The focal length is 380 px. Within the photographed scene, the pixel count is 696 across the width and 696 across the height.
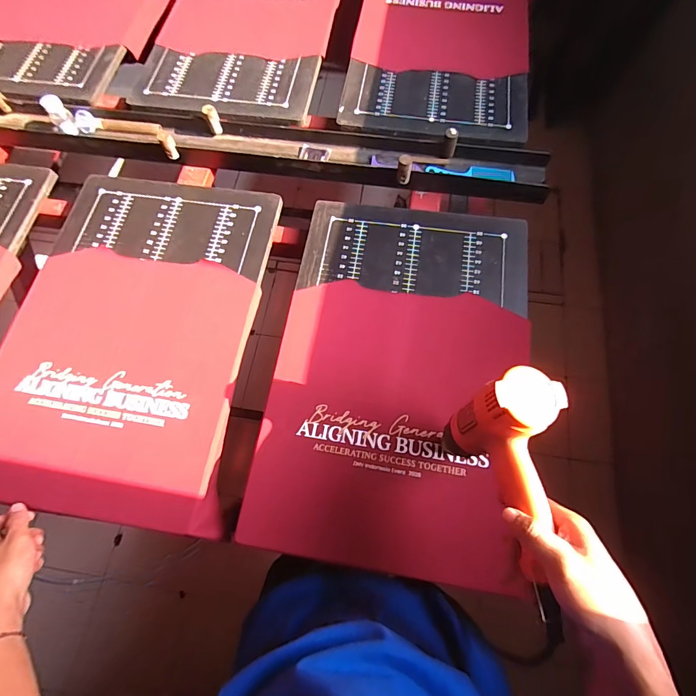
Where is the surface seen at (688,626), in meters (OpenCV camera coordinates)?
(0.952, 0.775, 1.056)

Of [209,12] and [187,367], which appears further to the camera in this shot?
[209,12]

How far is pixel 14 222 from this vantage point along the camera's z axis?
75.2 cm

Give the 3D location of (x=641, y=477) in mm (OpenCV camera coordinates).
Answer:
(1011, 445, 1288)

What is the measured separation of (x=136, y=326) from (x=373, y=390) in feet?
1.390

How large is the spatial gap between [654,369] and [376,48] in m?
1.353

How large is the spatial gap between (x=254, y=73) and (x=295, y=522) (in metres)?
0.953

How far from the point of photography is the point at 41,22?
99.7 centimetres

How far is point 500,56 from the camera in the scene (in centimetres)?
89.6

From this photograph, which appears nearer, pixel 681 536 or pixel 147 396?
pixel 147 396

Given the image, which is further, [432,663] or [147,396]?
[147,396]

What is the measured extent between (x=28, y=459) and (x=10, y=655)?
321mm

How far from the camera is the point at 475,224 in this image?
2.262 feet

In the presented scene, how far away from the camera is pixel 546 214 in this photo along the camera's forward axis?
171.5 centimetres

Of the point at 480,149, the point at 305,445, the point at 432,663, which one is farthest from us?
the point at 480,149

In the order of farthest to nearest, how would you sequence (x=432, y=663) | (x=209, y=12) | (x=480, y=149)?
(x=209, y=12), (x=480, y=149), (x=432, y=663)

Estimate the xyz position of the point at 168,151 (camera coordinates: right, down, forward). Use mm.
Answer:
(-350, -387, 741)

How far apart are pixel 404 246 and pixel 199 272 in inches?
14.79

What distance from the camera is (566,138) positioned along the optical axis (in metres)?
2.001

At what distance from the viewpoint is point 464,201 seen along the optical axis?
846 mm

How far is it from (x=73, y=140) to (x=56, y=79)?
238 millimetres

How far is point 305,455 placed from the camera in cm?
57.7

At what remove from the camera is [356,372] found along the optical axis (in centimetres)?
61.4
